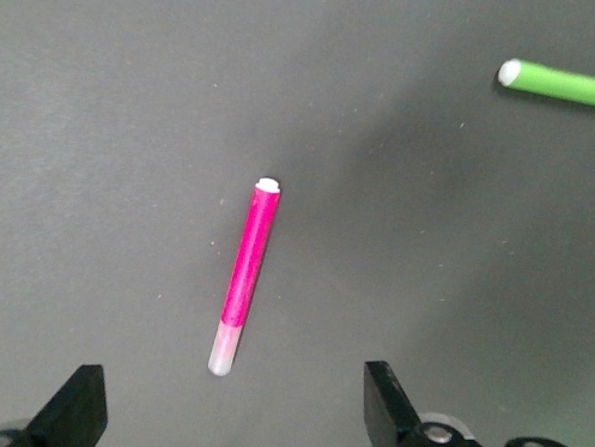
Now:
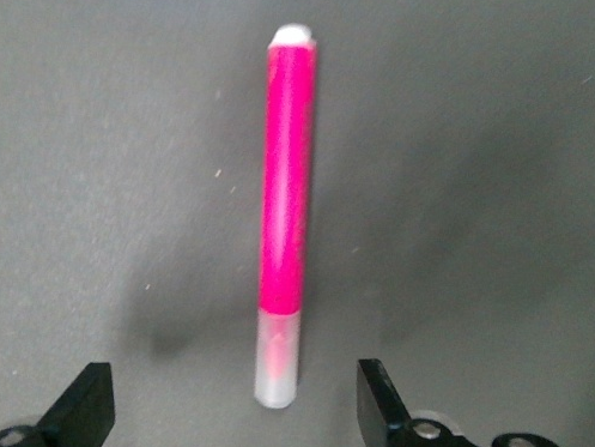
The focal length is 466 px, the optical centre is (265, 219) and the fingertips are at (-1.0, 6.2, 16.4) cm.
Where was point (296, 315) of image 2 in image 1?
[240, 328]
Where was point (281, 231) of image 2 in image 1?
[241, 286]
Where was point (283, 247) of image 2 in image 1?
[240, 294]
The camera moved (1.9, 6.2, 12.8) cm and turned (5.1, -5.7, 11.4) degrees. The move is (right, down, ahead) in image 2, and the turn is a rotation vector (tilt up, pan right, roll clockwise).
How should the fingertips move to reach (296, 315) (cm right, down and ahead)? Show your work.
Same point in image 1: (240, 328)
Lens distortion: small
With the camera's turn undone = (240, 328) rotated by (-5.1, 5.7, -11.4) degrees = (313, 371)
Disparity in y = 371 - 315 = 56 px
Pixels from centre = 371 - 219 = 152 px
Depth = (focal length · move down - pixels from centre · move ahead) / disparity = (466 · 6.2 - 152 · 12.8) / 56 = (2889.2 - 1945.6) / 56 = 943.6 / 56 = 16.9 cm
Right of the camera = (x - centre x) · depth / focal length = (296 - 265) · 16.9 / 466 = 1.1 cm
Down from the camera = (y - centre y) · depth / focal length = (315 - 219) · 16.9 / 466 = 3.5 cm
Offset = (right, down, depth) - fingertips = (1.1, 3.5, 16.9) - (-1.0, 6.2, 16.4) = (2.1, -2.7, 0.5) cm
Between the fingers? no
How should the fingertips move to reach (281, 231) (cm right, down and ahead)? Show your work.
Same point in image 1: (241, 286)
Lens distortion: small
With the camera's turn undone = (241, 286) rotated by (-5.1, 5.7, -11.4) degrees = (305, 328)
Disparity in y = 328 - 231 = 97 px
Pixels from centre = 328 - 219 = 109 px
Depth = (focal length · move down - pixels from centre · move ahead) / disparity = (466 · 6.2 - 109 · 12.8) / 97 = (2889.2 - 1395.2) / 97 = 1494 / 97 = 15.4 cm
Right of the camera = (x - centre x) · depth / focal length = (281 - 265) · 15.4 / 466 = 0.5 cm
Down from the camera = (y - centre y) · depth / focal length = (231 - 219) · 15.4 / 466 = 0.4 cm
Offset = (right, down, depth) - fingertips = (0.5, 0.4, 15.4) - (-1.0, 6.2, 16.4) = (1.5, -5.8, -1.0) cm
Between the fingers? no
